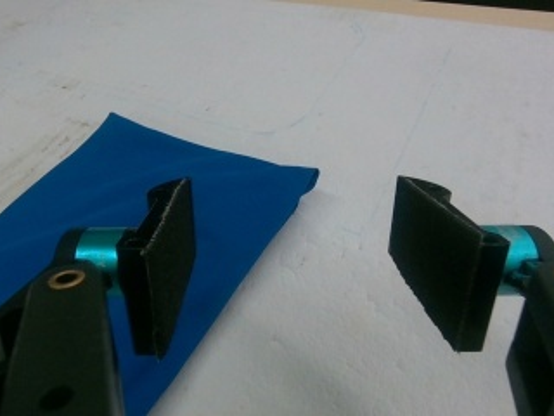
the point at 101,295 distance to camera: 0.063 meters
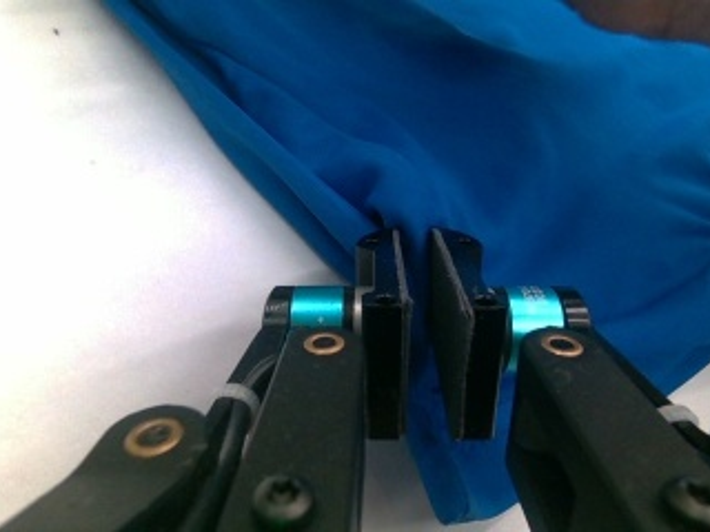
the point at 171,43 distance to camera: 0.131 meters
